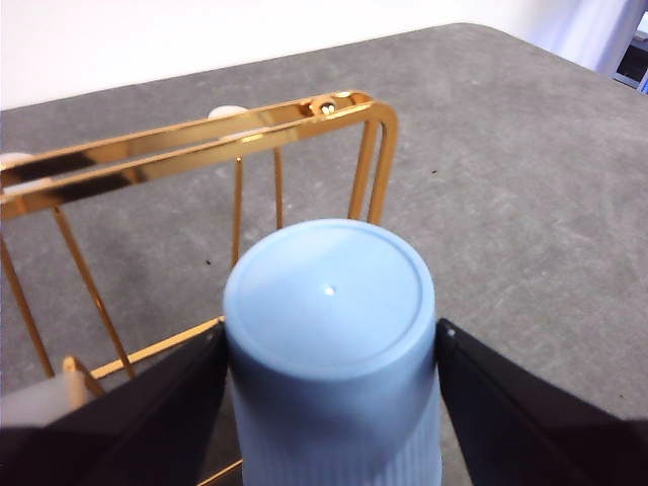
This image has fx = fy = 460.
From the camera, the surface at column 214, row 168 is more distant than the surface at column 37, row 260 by 94 mm.
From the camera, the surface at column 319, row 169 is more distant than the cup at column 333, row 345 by 326 mm.
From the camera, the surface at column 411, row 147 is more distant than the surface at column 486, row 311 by 151 mm.
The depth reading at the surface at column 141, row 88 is 514 mm.
